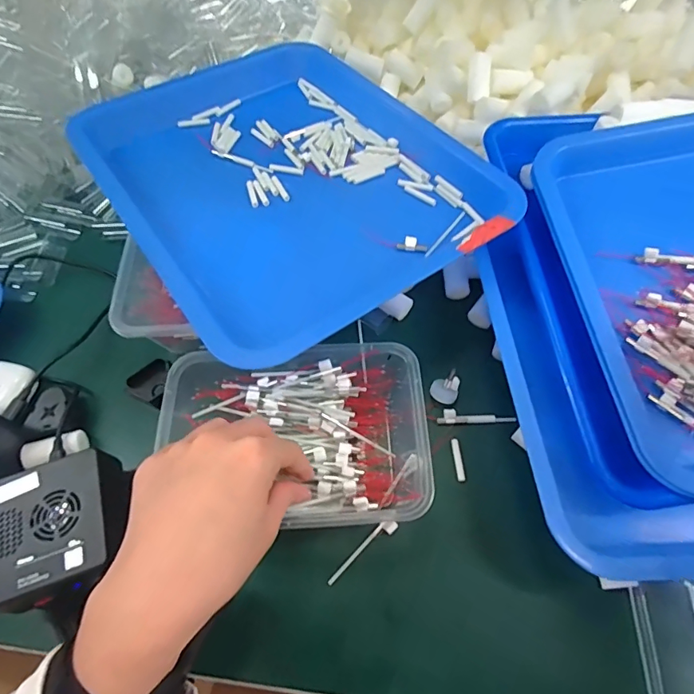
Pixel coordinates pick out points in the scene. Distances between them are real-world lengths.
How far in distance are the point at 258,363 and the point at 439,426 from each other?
15.2 cm

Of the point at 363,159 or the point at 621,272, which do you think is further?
the point at 363,159

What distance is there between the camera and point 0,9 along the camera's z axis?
1.744 ft

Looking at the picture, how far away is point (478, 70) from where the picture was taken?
42.7 cm

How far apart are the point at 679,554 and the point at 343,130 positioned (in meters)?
0.418

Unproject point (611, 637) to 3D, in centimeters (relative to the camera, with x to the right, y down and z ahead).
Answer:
(16.2, 17.8, 28.2)

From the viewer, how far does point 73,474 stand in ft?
0.966

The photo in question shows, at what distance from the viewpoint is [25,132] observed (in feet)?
1.519

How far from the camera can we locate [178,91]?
0.448 metres

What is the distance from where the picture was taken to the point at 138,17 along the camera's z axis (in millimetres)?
512

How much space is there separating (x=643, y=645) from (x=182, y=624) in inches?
10.58

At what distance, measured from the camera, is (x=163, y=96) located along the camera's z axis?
1.444 feet

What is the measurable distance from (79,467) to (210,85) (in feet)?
1.252

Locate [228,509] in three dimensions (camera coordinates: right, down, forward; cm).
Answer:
(-5.5, 7.5, 21.2)

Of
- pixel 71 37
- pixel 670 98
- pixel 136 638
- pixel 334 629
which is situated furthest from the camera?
pixel 71 37

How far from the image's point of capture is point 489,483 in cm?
33.0

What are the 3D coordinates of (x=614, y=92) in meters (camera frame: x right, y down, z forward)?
(0.248, -0.235, 0.424)

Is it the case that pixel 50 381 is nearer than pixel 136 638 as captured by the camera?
No

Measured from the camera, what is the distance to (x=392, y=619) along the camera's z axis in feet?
0.956

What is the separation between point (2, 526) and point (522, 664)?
0.327 m

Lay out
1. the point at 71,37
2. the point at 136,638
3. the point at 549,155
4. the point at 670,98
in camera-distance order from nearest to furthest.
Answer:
the point at 136,638 → the point at 549,155 → the point at 670,98 → the point at 71,37

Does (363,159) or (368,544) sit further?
(363,159)

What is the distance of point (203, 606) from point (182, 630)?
1.2cm
